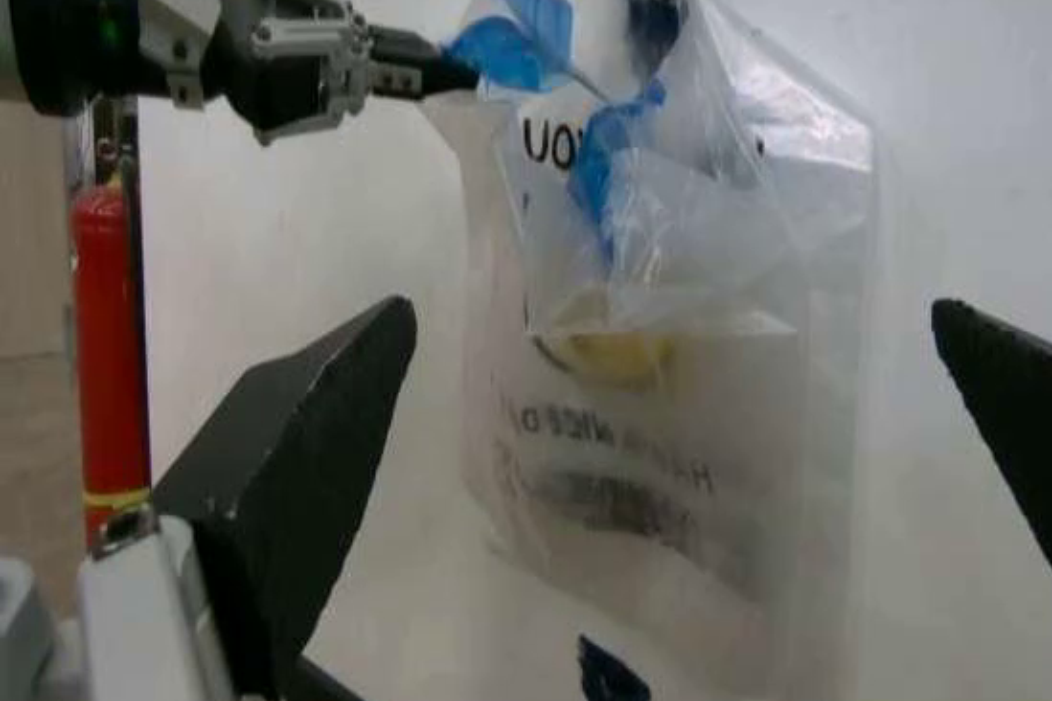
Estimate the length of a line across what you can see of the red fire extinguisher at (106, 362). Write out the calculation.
Physical size ≈ 9.4 cm
Edges: (77, 364), (142, 360)
Size in pixels = √((142 - 77)² + (364 - 360)²) = 65 px
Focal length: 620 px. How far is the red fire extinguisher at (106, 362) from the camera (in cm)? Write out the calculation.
Depth = focal length × physical size / size in pixels = 620 × 9.4 / 65 = 89.7 cm
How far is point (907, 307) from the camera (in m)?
0.364
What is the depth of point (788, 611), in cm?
40.3
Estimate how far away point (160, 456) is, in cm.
86.7
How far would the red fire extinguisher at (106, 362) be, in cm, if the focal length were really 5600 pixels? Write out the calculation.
Depth = focal length × physical size / size in pixels = 5600 × 9.4 / 65 = 809.8 cm
